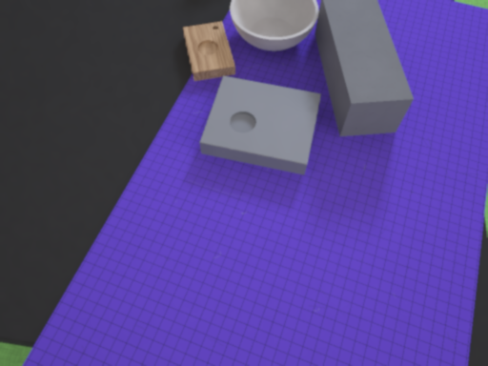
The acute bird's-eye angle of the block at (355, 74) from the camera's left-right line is 85°.
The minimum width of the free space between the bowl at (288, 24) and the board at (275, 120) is 40 millimetres.
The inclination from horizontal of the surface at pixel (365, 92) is 0°.
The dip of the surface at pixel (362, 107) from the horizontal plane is 88°.
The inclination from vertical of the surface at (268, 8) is 44°.
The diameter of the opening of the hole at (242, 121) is 23 millimetres.
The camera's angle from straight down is 29°.
